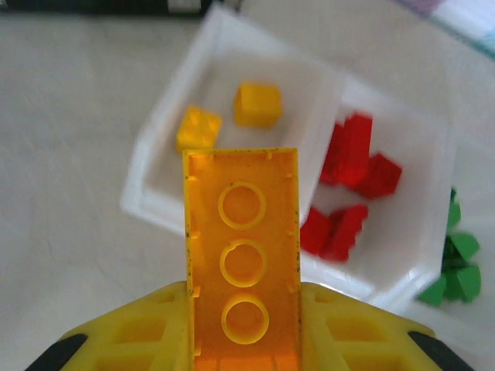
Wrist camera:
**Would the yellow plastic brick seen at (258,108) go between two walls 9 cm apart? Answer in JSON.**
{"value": true}

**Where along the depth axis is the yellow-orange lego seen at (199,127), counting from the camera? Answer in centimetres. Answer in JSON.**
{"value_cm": 26.2}

